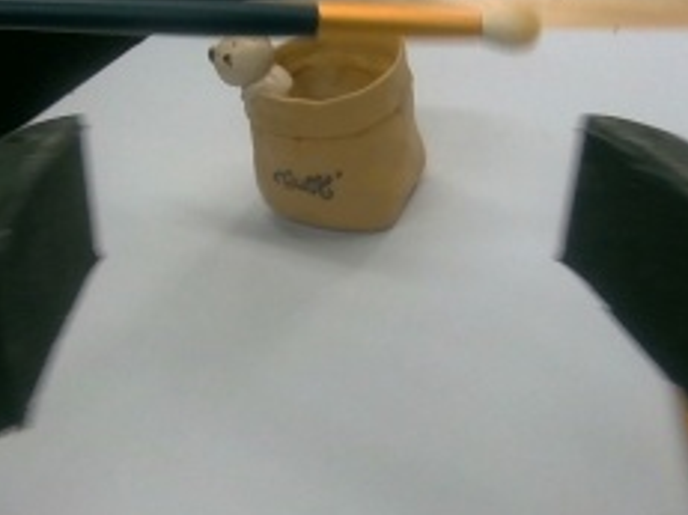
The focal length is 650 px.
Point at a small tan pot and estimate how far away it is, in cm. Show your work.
Position in the image: (335, 138)
Opposite edges: (255, 138), (419, 132)
Size in the image = √((419 − 255)² + (138 − 132)²) = 164 px
Actual size ≈ 7.6 cm
Distance from the camera = focal length × actual size ÷ size in the image = 650 × 7.6 ÷ 164 = 30.1 cm
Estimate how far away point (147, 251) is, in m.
0.348
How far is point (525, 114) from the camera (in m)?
0.355
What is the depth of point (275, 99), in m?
0.283
